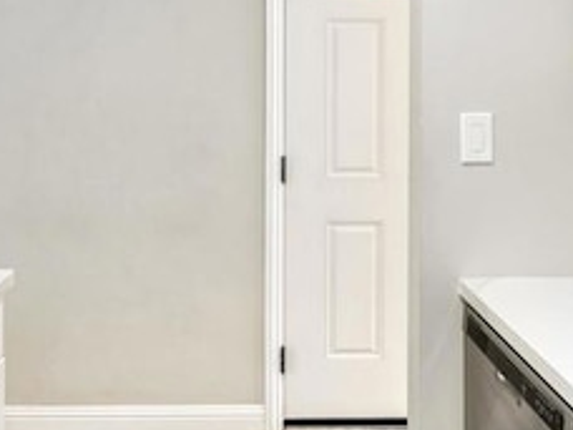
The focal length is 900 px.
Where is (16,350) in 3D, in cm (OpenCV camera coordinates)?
(-107, 53, 361)

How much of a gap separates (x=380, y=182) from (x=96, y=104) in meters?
1.16

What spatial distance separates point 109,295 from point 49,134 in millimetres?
676

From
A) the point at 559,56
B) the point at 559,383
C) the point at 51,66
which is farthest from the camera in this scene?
the point at 51,66

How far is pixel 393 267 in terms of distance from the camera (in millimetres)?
3682

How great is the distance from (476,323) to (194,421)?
1.78 metres

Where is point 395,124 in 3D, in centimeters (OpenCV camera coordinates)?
(43, -37, 360)

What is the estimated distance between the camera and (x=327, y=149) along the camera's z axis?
3.58 metres

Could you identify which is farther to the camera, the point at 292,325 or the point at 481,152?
the point at 292,325

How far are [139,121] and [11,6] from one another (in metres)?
0.67

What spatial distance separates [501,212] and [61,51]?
6.33ft

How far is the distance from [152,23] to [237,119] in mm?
501

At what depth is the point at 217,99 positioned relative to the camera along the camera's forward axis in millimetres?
3507

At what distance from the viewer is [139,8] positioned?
3.44 metres

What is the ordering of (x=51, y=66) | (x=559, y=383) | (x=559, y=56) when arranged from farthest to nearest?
(x=51, y=66) > (x=559, y=56) > (x=559, y=383)

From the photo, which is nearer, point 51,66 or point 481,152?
point 481,152

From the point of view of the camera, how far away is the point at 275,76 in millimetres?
3487

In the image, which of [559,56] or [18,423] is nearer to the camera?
[559,56]

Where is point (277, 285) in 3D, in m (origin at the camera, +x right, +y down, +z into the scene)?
(-0.04, 0.27, 3.61)

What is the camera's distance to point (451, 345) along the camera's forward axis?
7.65ft

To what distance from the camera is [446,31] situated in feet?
7.24

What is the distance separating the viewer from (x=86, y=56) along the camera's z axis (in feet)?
11.3

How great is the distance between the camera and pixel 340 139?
141 inches
